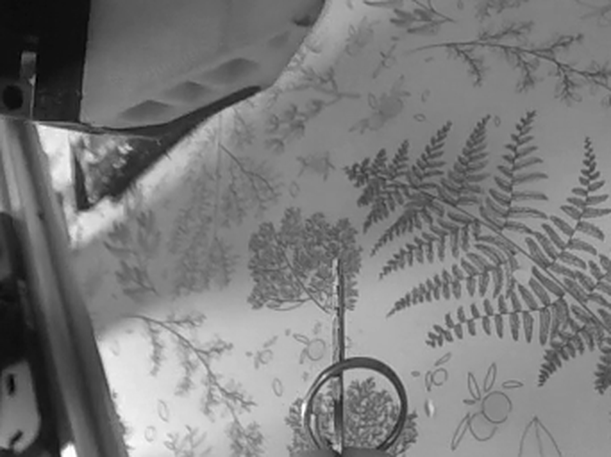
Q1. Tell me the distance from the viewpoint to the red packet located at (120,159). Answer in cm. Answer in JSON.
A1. {"answer_cm": 42.3}

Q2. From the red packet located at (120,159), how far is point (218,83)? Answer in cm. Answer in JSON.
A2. {"answer_cm": 29.4}

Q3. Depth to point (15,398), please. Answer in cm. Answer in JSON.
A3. {"answer_cm": 37.1}

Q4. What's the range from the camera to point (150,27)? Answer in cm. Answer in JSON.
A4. {"answer_cm": 14.0}

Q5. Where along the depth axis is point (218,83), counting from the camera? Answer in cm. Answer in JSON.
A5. {"answer_cm": 14.4}

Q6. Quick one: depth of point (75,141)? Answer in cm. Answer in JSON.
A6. {"answer_cm": 45.9}

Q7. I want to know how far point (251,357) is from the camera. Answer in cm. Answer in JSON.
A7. {"answer_cm": 30.8}

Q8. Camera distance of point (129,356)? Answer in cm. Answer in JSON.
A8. {"answer_cm": 35.2}

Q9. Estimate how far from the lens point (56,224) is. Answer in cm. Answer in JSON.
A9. {"answer_cm": 45.4}

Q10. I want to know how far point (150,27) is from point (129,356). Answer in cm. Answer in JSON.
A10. {"answer_cm": 24.3}

